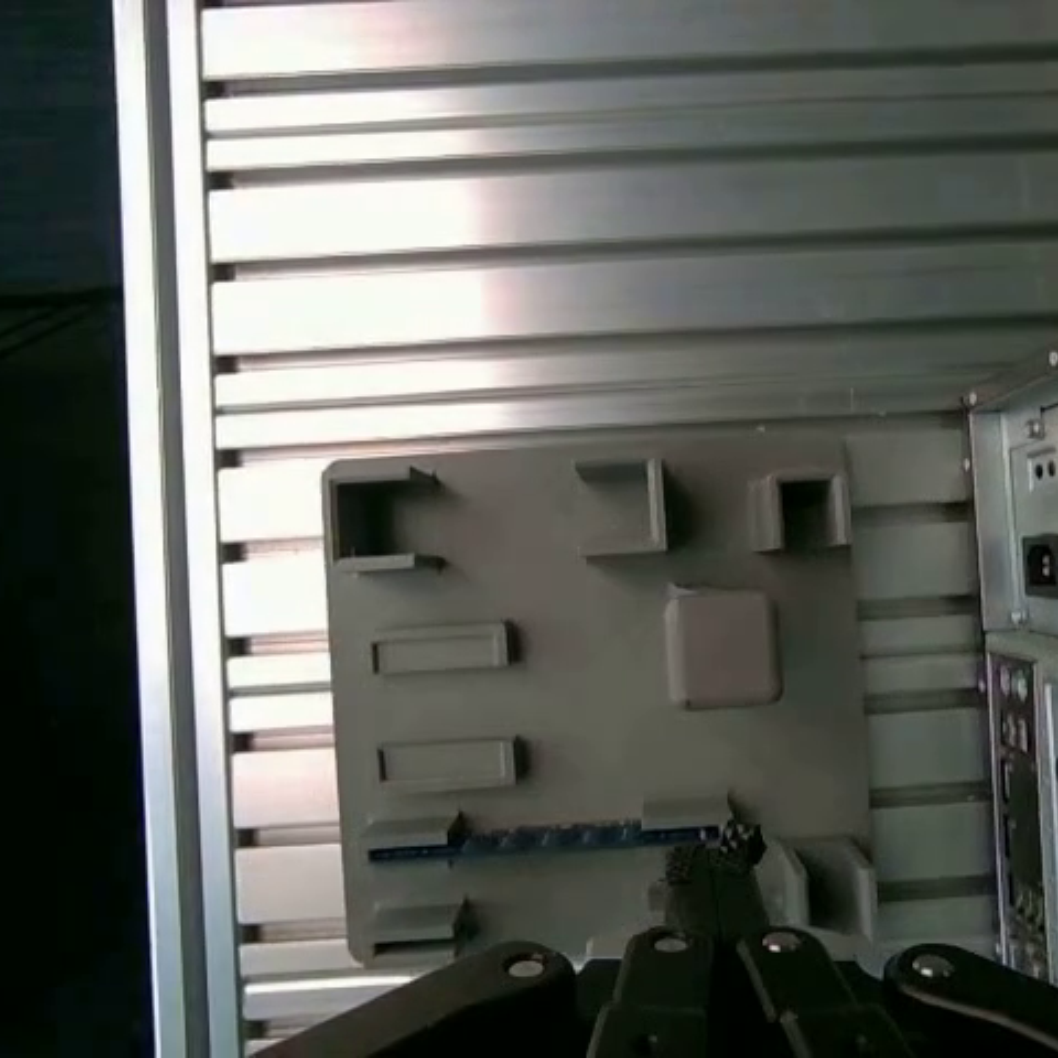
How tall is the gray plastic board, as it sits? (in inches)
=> Its top is 5.6 inches up.
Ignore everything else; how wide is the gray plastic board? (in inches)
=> Around 8.4 inches, I'd say.
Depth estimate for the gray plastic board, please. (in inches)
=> The gray plastic board sits about 14.0 inches away.
